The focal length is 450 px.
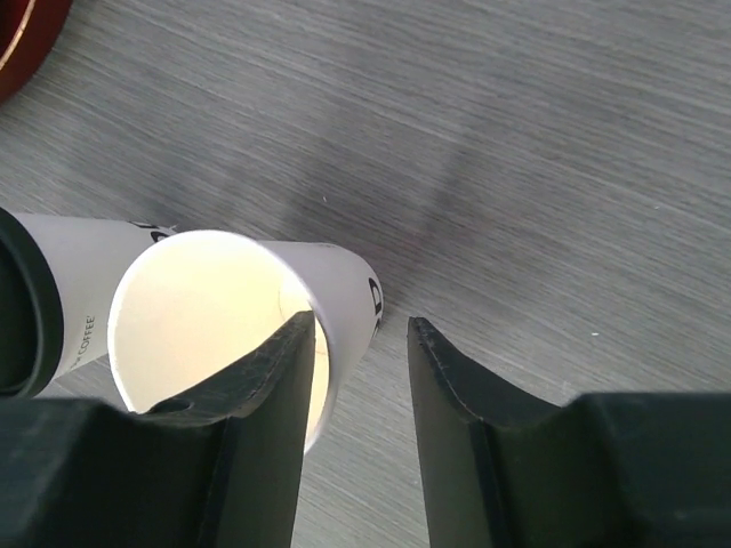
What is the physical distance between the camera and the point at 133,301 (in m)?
0.161

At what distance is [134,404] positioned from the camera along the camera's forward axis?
16.5cm

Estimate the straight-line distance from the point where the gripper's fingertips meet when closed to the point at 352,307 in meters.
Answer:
0.026

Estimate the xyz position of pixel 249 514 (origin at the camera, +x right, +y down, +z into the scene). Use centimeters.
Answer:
(-1.9, 3.9, 7.1)

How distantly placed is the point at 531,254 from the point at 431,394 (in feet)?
0.476

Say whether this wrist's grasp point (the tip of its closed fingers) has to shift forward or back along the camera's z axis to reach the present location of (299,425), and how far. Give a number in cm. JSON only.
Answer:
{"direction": "back", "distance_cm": 3.5}

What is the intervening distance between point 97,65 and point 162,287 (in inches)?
7.99

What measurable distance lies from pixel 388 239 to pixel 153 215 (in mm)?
155

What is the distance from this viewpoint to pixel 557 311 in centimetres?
21.9

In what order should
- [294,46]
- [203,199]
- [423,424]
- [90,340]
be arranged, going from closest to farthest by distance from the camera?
[423,424] < [90,340] < [294,46] < [203,199]

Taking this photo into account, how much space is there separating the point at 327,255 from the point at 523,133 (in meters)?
0.112

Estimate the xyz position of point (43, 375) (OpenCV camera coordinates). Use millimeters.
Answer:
(-132, 42, 181)

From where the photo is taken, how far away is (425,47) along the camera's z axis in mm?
222

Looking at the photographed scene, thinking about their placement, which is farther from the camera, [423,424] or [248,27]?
[248,27]

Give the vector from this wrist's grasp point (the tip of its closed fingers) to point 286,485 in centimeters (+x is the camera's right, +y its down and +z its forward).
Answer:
(-1.5, 2.9, -5.2)

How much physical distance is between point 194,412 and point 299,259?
0.295 ft

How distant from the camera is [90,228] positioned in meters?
0.211

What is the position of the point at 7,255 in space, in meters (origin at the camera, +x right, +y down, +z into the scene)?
(-0.137, -0.007, 0.169)

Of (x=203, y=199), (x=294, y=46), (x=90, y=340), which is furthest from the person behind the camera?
(x=203, y=199)

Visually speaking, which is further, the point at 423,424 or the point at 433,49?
the point at 433,49

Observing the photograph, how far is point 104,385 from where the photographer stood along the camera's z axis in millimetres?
315

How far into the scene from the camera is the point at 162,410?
0.232 feet

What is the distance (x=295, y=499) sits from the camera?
0.374 ft

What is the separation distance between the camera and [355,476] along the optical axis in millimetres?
265

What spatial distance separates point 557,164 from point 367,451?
0.612 ft

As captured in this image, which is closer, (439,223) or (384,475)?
(439,223)

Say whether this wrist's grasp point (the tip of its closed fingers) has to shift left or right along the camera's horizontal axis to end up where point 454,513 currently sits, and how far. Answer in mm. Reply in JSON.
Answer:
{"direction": "right", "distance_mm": 18}
